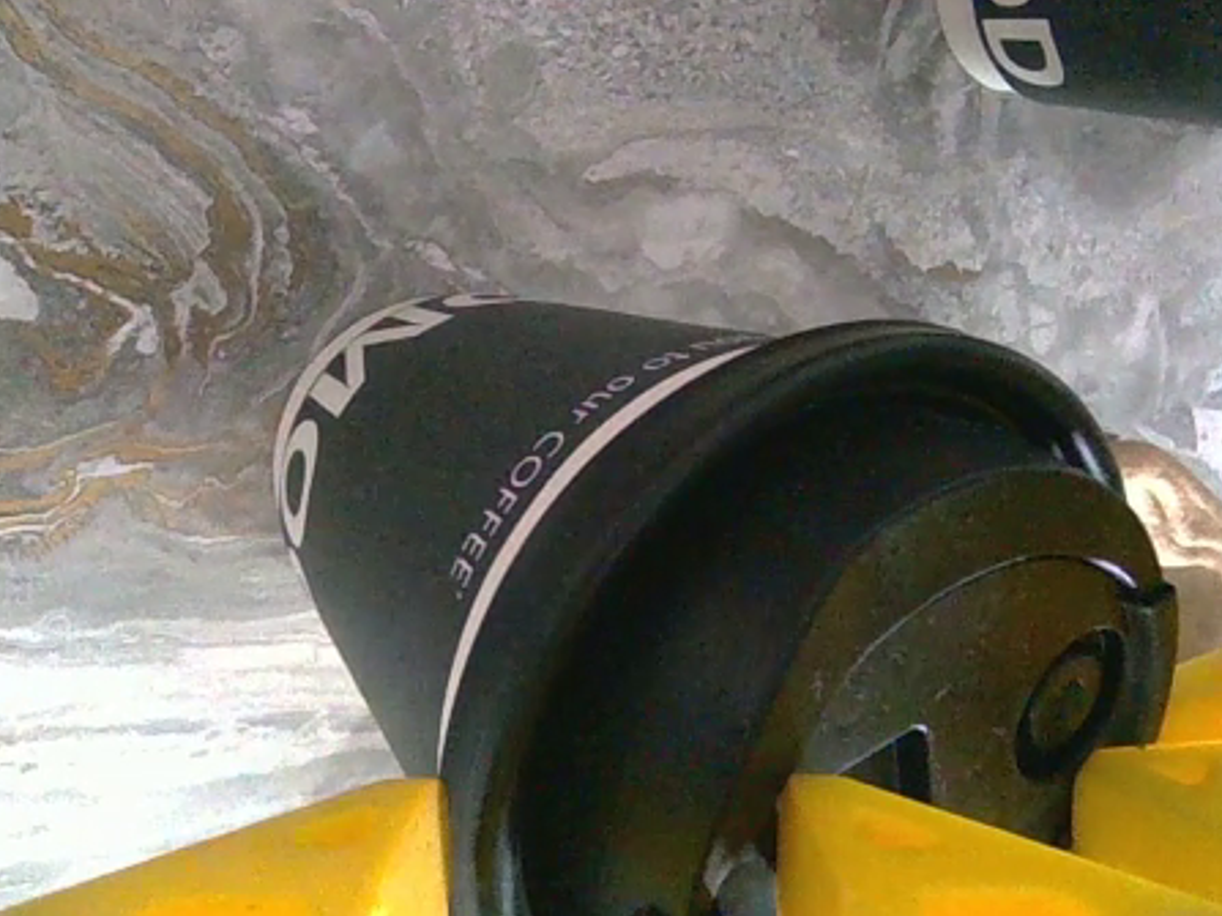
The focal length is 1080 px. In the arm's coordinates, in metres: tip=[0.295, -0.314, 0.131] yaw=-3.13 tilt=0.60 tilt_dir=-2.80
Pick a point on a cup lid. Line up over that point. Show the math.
Cup lid: at (908, 600)
Spot straight below the gripper: (608, 840)
Offset right in the picture ≈ 0.026 m
Offset up in the picture ≈ 0.019 m
Picture right, in the arm's axes = (cos(yaw), sin(yaw)) = (cos(-3.13), sin(-3.13)) = (-1.000, -0.012)
Picture up, in the arm's axes = (-sin(yaw), cos(yaw)) = (0.012, -1.000)
Move = offset right * picture right + offset up * picture up = 0.026 * (-1.000, -0.012) + 0.019 * (0.012, -1.000) = (-0.026, -0.019) m
Goal = tip + move = (0.295, -0.314) + (-0.026, -0.019) = (0.269, -0.333) m
Length of the move = sqrt((-0.026)^2 + (-0.019)^2) = 0.032 m
Lined up before the move (within 0.02 m)? 0.032 >= 0.02, so no
